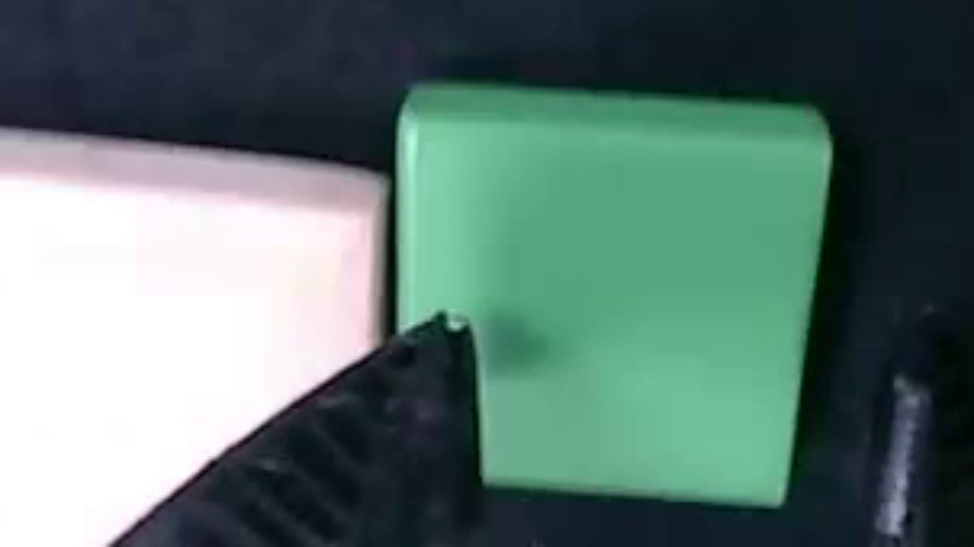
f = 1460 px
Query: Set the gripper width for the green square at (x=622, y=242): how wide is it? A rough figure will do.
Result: approximately 4 cm
